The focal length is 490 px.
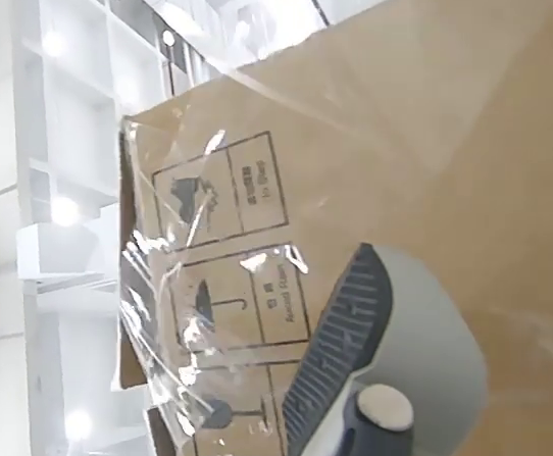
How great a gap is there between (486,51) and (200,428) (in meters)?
0.143

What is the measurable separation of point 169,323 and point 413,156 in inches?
3.75

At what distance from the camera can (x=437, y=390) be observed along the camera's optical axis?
3.40 inches

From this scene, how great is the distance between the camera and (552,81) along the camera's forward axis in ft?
0.477

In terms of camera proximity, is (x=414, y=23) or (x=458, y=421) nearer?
(x=458, y=421)

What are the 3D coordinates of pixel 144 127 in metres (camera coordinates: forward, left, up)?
(0.186, 0.050, 0.037)

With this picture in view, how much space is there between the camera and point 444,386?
87mm

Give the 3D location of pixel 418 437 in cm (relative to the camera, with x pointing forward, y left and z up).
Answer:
(8.5, -2.1, -3.2)

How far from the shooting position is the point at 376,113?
15.9cm

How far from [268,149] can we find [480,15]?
0.067m

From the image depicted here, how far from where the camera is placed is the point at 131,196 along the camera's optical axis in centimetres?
18.9

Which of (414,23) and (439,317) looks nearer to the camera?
(439,317)

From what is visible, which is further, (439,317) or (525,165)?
(525,165)

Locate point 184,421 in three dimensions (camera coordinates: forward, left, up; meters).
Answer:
(0.173, 0.032, -0.070)

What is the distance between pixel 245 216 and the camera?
6.68 inches

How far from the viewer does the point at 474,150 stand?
0.492 feet

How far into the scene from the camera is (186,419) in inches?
6.81

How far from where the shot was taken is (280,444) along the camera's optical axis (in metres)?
0.162

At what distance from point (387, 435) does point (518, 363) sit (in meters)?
0.079

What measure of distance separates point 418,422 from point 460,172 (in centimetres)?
8.4
